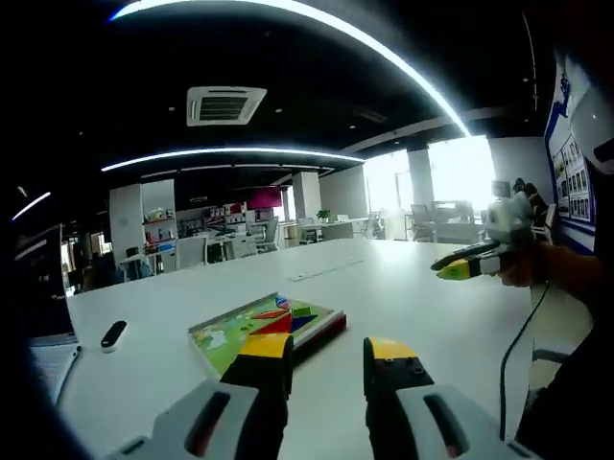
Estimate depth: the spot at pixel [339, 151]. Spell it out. Four hundred seventy centimetres
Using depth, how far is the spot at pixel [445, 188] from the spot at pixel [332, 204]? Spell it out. Three hundred twenty-seven centimetres
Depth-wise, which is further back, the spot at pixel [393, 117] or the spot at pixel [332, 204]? The spot at pixel [332, 204]
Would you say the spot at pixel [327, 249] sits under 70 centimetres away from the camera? Nope
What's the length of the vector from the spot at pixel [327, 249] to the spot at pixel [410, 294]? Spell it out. Sixty-seven centimetres
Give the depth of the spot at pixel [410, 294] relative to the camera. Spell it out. Forty centimetres
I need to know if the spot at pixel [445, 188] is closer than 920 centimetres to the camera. Yep
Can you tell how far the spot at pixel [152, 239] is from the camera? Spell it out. Two hundred seventy-one centimetres
